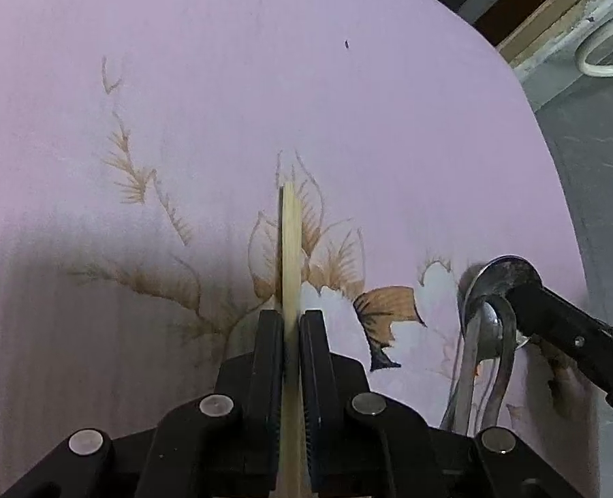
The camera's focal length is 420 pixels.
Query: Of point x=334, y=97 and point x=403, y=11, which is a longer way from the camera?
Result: point x=403, y=11
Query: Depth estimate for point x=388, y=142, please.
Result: 178 millimetres
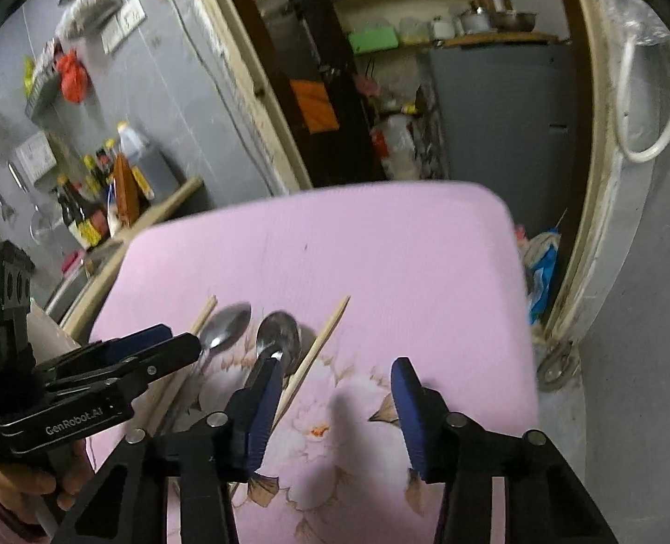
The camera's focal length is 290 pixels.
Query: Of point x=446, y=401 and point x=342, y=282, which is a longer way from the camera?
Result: point x=342, y=282
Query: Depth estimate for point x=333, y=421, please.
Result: 143 millimetres
